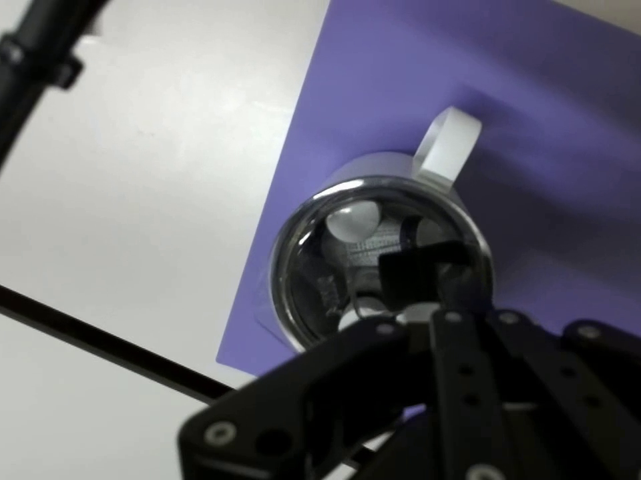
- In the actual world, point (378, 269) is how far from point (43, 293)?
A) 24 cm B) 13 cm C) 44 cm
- A
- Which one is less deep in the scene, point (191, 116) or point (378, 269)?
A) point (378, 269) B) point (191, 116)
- A
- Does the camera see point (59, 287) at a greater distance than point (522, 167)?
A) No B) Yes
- B
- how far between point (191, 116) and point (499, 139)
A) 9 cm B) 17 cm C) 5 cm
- B
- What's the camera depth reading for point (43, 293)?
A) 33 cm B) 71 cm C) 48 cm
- A
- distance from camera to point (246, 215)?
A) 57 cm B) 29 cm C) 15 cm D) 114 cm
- B
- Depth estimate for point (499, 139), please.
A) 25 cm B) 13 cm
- A
